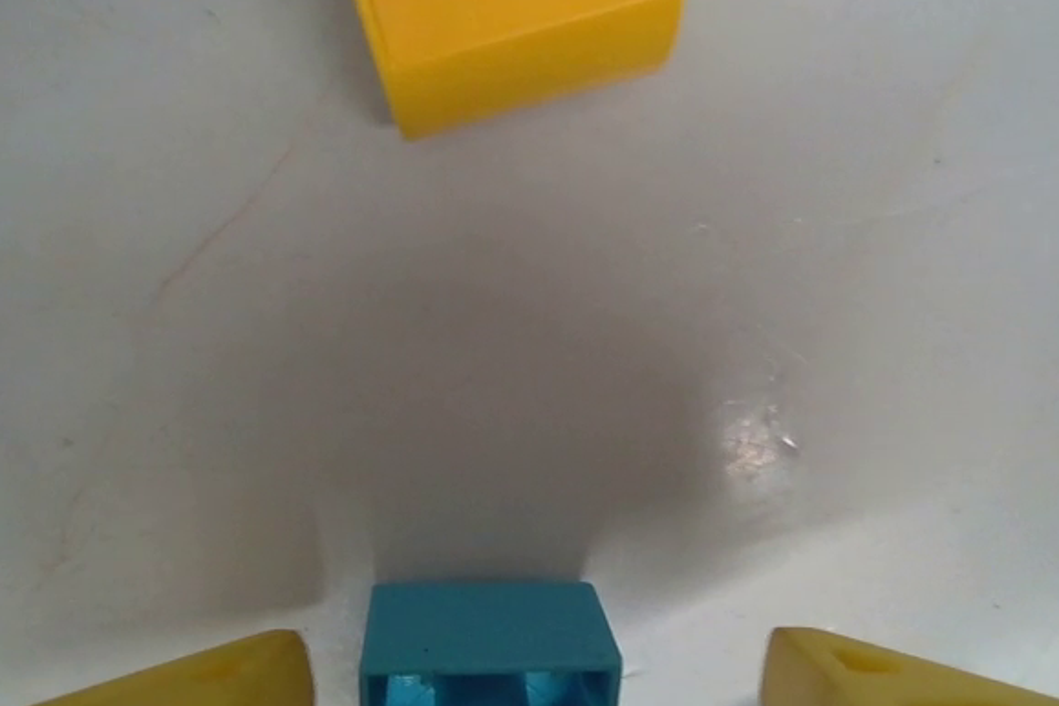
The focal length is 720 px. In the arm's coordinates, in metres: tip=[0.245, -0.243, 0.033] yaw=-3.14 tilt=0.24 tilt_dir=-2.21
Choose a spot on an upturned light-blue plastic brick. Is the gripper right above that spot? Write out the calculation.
Upturned light-blue plastic brick: at (489, 695)
Going straight down, the gripper lands at: (536, 667)
Gap right in the image ~ -0.006 m
Gap up in the image ~ -0.002 m
Image right, in the arm's axes = (cos(yaw), sin(yaw)) = (cos(-3.14), sin(-3.14)) = (-1.000, -0.002)
Image up, in the arm's axes = (-sin(yaw), cos(yaw)) = (0.002, -1.000)
Move = gap right * image right + gap up * image up = -0.006 * (-1.000, -0.002) + (-0.002) * (0.002, -1.000) = (0.006, 0.002) m
New position = tip + move = (0.245, -0.243) + (0.006, 0.002) = (0.251, -0.241) m
Length of the move = sqrt(0.006**2 + 0.002**2) = 0.006 m
Lined up (within 0.02 m)? 0.006 < 0.02, so yes
